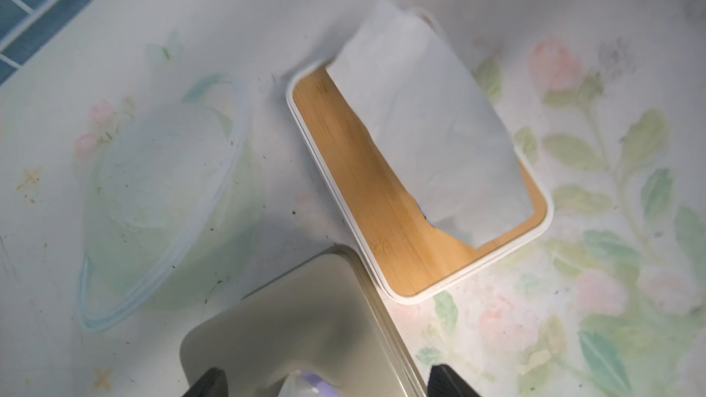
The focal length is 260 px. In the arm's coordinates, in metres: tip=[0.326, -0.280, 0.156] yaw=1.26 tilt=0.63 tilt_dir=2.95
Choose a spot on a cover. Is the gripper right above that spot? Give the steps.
Cover: at (286, 315)
Going straight down, the gripper lands at: (335, 339)
Error right in the picture ≈ -0.026 m
Error up in the picture ≈ 0.012 m
Picture right, in the arm's axes = (cos(yaw), sin(yaw)) = (cos(1.26), sin(1.26)) = (0.306, 0.952)
Picture up, in the arm's axes = (-sin(yaw), cos(yaw)) = (-0.952, 0.306)
Move = error right * picture right + error up * picture up = -0.026 * (0.306, 0.952) + 0.012 * (-0.952, 0.306) = (-0.019, -0.021) m
Target = tip + move = (0.326, -0.280) + (-0.019, -0.021) = (0.307, -0.301) m
Length of the move = sqrt((-0.019)^2 + (-0.021)^2) = 0.028 m
Lined up (within 0.02 m)? 0.028 >= 0.02, so no
